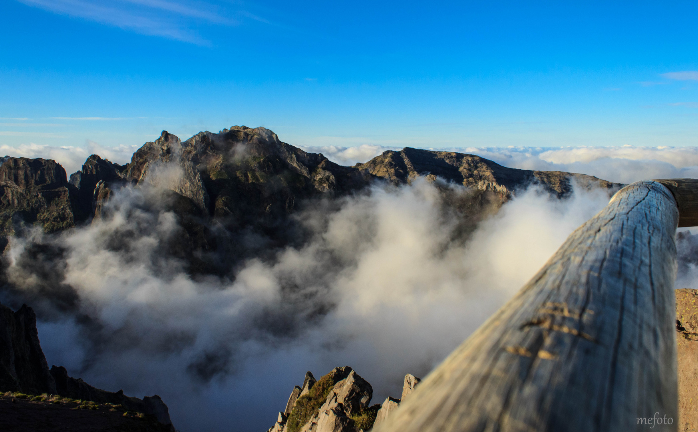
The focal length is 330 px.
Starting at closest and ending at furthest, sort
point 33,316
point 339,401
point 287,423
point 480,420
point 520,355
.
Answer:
point 480,420 → point 520,355 → point 339,401 → point 287,423 → point 33,316

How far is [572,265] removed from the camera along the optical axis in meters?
2.17

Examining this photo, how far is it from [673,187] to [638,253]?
4.30m

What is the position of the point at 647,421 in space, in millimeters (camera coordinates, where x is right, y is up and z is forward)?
(1257, -863, 1399)

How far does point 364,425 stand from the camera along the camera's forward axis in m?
25.9

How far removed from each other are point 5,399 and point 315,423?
34824mm

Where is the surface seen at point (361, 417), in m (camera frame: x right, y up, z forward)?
(1.03, -16.79, 27.72)

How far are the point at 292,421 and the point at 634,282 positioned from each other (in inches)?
1820

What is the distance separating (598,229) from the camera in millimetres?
2807

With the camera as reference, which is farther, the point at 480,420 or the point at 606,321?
the point at 606,321

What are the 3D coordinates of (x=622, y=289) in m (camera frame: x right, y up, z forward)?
(1.52, -0.41, 1.85)

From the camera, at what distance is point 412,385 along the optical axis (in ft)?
86.4

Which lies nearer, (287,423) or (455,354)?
(455,354)

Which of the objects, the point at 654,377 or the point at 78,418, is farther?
the point at 78,418

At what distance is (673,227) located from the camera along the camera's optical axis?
3.63 meters

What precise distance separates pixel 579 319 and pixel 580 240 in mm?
1295

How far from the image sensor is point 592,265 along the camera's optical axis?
207 cm

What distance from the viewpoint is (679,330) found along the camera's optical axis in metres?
8.34

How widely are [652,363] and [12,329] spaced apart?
319 feet

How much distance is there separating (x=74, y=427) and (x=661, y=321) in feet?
150

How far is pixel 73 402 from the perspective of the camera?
3984cm

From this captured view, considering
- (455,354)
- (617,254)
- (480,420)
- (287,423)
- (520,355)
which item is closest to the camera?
(480,420)

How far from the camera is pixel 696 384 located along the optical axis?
728cm
